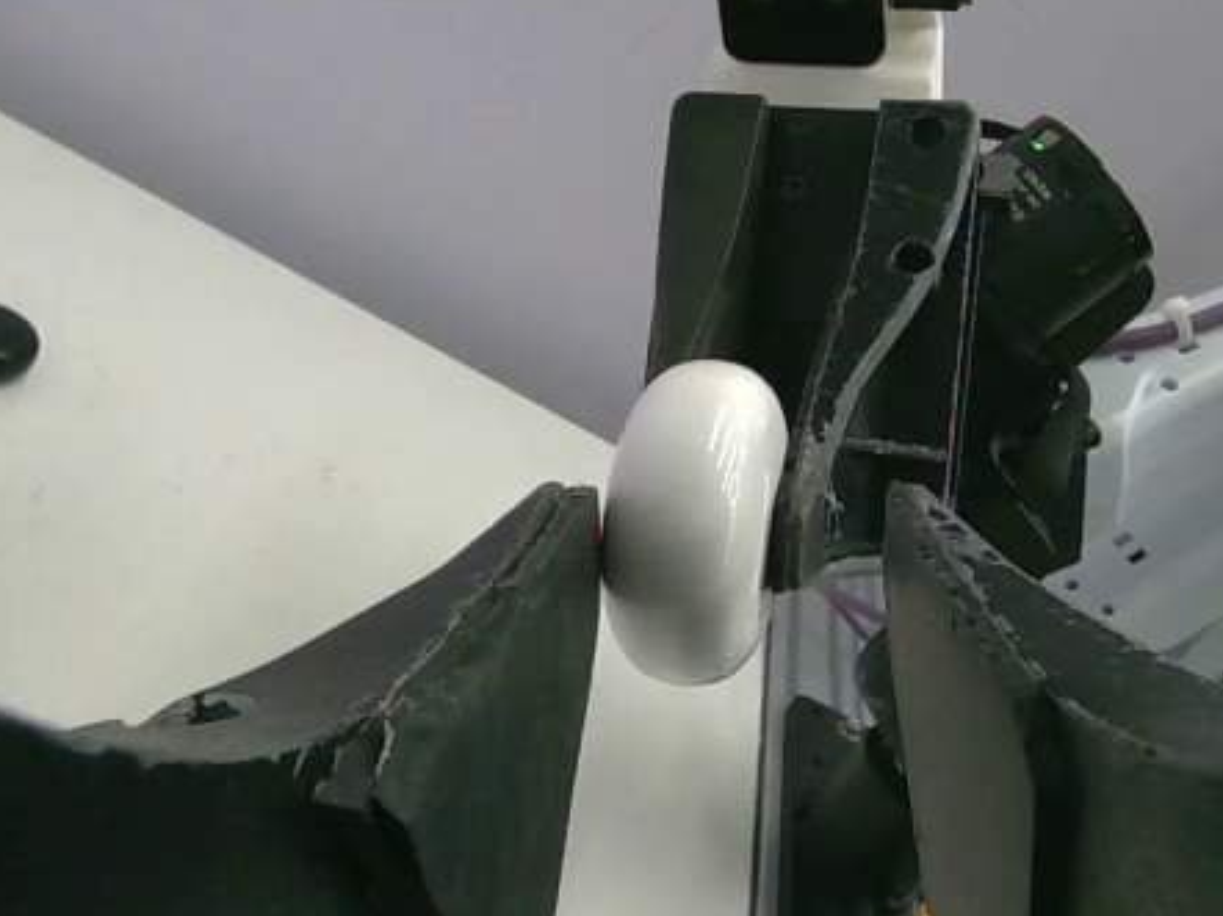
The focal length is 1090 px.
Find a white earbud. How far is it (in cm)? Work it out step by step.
Pixel: (701, 441)
Endpoints: (672, 681), (708, 362)
Size in pixels = √((708 − 672)² + (681 − 362)²) = 321 px
Real size ≈ 4.6 cm
Depth = focal length × real size ÷ size in pixels = 1090 × 4.6 ÷ 321 = 15.6 cm
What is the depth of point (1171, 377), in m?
0.378
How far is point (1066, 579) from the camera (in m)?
0.438
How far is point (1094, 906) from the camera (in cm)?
5.9
